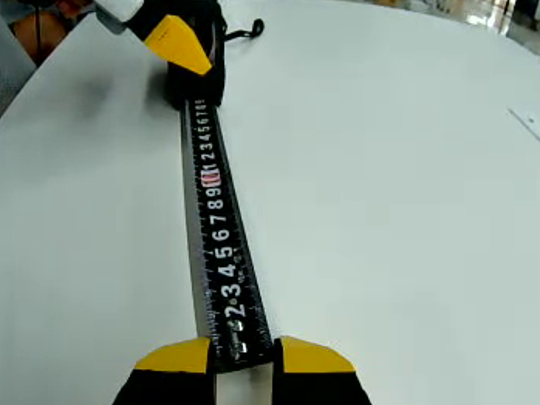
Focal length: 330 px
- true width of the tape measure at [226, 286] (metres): 0.03
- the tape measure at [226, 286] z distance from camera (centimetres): 13
